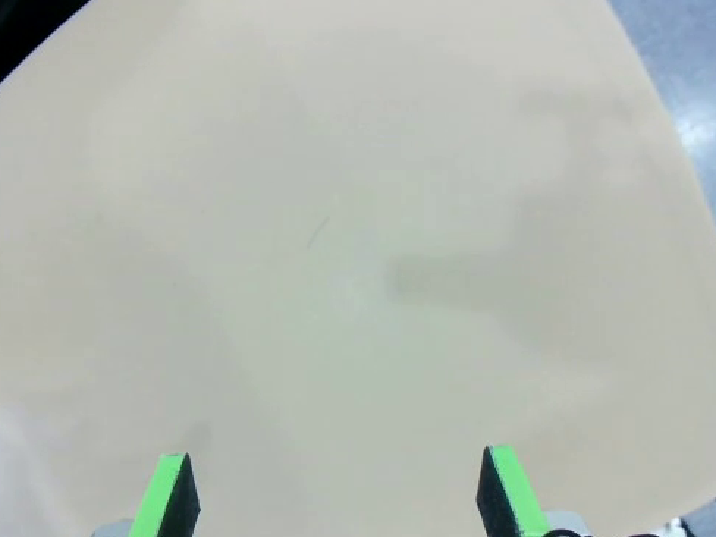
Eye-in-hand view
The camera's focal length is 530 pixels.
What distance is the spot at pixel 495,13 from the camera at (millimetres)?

333

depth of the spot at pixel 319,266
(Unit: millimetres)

368

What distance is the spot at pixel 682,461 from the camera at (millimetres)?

335

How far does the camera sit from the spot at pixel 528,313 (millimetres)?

347

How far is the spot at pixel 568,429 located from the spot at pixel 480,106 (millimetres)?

232

